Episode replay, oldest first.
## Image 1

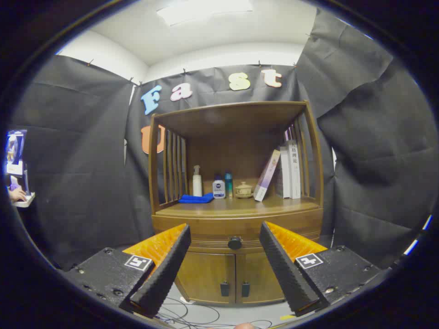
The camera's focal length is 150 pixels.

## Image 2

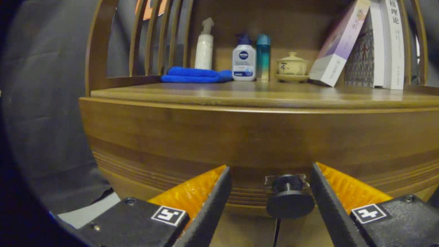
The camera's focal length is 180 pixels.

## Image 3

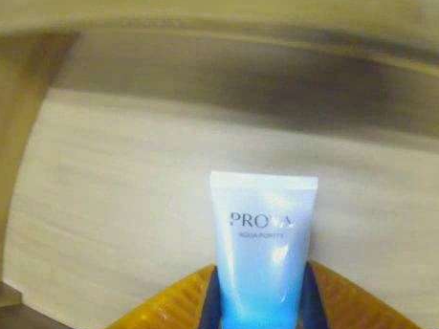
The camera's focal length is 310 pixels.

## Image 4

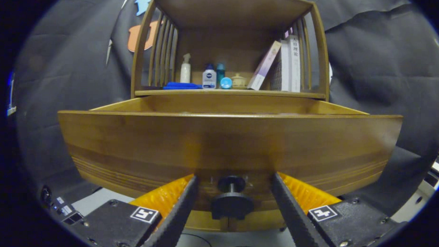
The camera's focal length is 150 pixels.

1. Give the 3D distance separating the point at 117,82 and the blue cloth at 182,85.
0.801 meters
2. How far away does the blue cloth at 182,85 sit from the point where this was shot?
0.553 meters
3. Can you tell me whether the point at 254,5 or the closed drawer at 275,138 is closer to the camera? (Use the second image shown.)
the closed drawer at 275,138
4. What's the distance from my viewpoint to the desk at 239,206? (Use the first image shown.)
0.503 meters
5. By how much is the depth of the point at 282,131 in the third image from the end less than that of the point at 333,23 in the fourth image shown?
0.461 meters
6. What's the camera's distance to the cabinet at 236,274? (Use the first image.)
0.349 meters
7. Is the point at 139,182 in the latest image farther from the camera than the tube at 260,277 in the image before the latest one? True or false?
true
